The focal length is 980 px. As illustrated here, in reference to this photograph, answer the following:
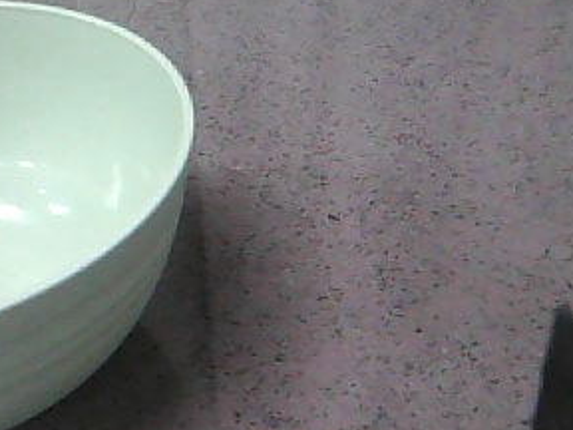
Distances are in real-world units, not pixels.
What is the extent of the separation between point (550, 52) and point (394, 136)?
0.409 ft

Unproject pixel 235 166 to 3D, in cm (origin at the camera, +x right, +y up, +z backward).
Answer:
(-2.4, 2.3, -46.4)

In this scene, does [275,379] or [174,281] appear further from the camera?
[174,281]

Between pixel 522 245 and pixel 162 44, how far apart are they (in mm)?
246

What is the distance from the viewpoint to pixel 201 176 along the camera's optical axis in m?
0.458

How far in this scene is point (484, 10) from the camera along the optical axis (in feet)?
1.942

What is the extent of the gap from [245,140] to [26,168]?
11.9 cm

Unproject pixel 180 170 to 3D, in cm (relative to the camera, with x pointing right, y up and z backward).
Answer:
(-3.2, 1.3, -29.2)

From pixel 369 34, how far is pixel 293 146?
0.407 feet

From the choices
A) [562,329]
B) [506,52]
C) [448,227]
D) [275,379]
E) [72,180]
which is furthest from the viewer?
[506,52]

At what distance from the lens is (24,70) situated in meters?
0.393

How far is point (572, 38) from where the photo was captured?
56.5cm

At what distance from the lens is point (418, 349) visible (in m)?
0.372

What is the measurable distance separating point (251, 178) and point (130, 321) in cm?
16.1

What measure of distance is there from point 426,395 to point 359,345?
32 millimetres

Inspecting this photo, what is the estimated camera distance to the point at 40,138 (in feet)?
1.318

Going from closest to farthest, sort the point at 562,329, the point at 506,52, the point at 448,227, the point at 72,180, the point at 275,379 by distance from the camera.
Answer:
the point at 562,329 < the point at 275,379 < the point at 72,180 < the point at 448,227 < the point at 506,52

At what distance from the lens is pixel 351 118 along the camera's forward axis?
1.632ft

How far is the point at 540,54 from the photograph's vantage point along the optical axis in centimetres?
55.0

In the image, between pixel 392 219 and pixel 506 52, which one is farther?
pixel 506 52

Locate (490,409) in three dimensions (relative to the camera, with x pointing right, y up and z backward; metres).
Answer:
(0.069, -0.066, -0.351)

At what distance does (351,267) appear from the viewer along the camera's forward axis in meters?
0.407

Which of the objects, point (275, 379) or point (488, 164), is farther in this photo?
point (488, 164)
